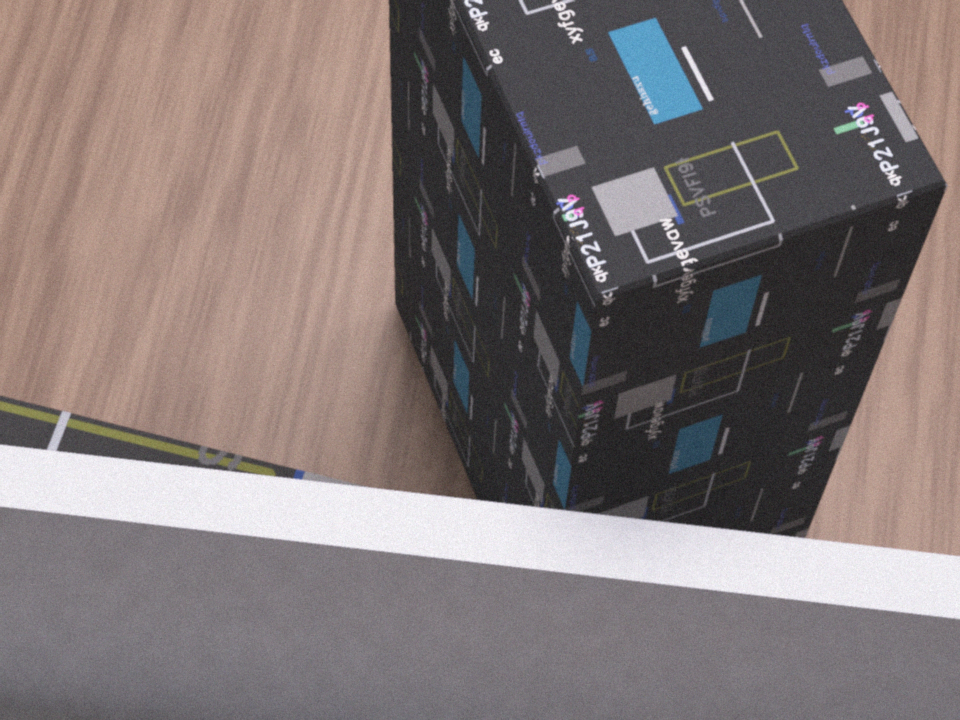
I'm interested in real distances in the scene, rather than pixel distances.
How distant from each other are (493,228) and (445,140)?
26 mm

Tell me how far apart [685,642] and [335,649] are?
72mm

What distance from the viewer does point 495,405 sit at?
456mm

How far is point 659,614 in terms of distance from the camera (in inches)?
15.34

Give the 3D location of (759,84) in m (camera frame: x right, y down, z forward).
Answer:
(0.048, -0.047, 0.368)

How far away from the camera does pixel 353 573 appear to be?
15.33 inches

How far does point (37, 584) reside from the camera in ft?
1.355

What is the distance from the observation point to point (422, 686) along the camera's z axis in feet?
1.442

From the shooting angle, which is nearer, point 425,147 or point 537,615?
point 537,615

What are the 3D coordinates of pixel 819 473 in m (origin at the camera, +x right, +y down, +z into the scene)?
(0.072, 0.024, 0.460)

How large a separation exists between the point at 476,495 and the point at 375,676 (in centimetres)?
8.5

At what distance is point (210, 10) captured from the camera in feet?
1.905

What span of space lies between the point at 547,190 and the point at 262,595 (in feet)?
0.330

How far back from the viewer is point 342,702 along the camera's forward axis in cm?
45.4

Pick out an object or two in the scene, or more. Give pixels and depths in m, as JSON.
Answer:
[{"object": "box", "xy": [650, 246], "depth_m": 0.353}]

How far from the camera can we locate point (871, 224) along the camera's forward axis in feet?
1.190

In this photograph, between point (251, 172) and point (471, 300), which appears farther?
point (251, 172)

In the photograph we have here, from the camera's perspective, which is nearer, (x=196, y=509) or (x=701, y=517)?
(x=196, y=509)
